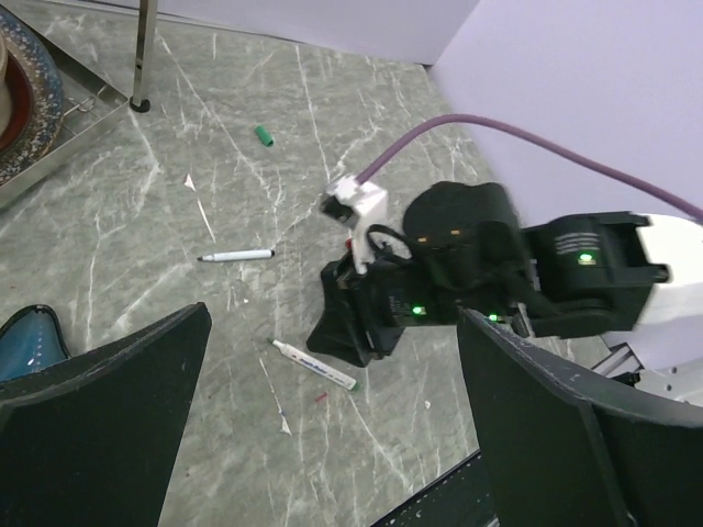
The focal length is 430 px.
please estimate depth for the spot at (294, 24)
Use cm.
Answer:
74.9
Compute the depth of the spot at (254, 475) in camera coordinates. Use cm.
Answer:
38.5
I need the actual distance from the spot at (254, 475) to the spot at (426, 208), not the on-screen one. Use cm.
Answer:
28.3
